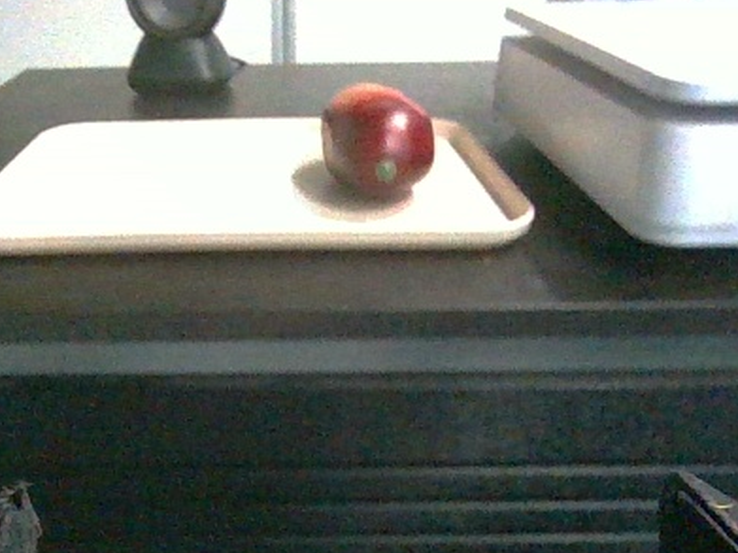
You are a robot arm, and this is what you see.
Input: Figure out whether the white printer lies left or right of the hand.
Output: right
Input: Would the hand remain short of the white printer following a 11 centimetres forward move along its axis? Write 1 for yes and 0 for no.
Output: 1
